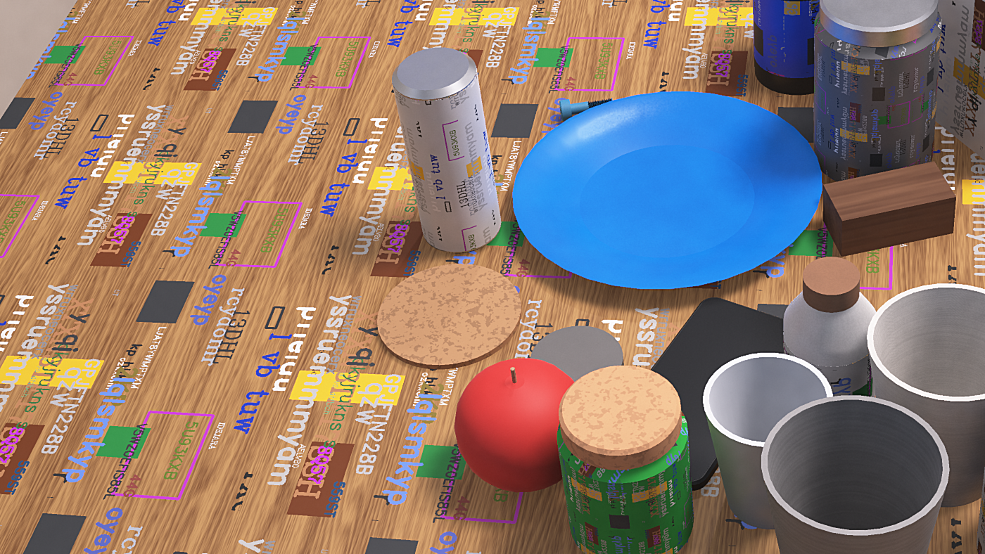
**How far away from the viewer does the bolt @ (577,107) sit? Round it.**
Depth: 118 centimeters.

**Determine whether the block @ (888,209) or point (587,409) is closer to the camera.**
Point (587,409) is the nearer one.

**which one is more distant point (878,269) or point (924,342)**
Point (878,269), I'd say.

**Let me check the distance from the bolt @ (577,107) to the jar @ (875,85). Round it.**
24 centimeters

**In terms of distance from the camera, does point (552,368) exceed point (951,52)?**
no

